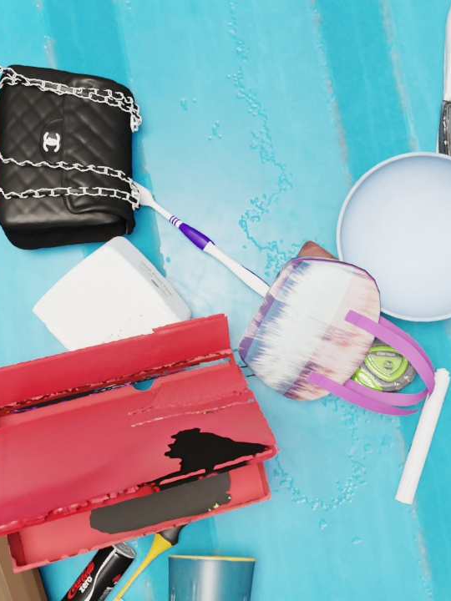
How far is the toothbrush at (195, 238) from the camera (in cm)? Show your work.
Edges: (133, 188), (266, 293)
Physical span parallel to the image plane ~ 16.0 cm
Span in pixels = sqrt((266 - 133)**2 + (293 - 188)**2) = 169 px
Focal length ~ 770 px
Depth = focal length * physical span / span in pixels = 770 * 16.0 / 169 = 72.9 cm
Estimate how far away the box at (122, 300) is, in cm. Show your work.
Edges: (66, 348), (159, 270)
Physical span parallel to the image plane ~ 11.1 cm
Span in pixels = sqrt((159 - 66)**2 + (348 - 270)**2) = 121 px
Depth = focal length * physical span / span in pixels = 770 * 11.1 / 121 = 70.6 cm
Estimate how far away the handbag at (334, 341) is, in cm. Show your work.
Edges: (265, 295), (432, 389)
Physical span parallel to the image plane ~ 16.9 cm
Span in pixels = sqrt((432 - 265)**2 + (389 - 295)**2) = 192 px
Depth = focal length * physical span / span in pixels = 770 * 16.9 / 192 = 67.8 cm
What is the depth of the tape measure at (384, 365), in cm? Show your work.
Edges: (367, 353), (412, 381)
Physical span parallel to the image plane ~ 5.1 cm
Span in pixels = sqrt((412 - 367)**2 + (381 - 353)**2) = 53 px
Depth = focal length * physical span / span in pixels = 770 * 5.1 / 53 = 74.1 cm
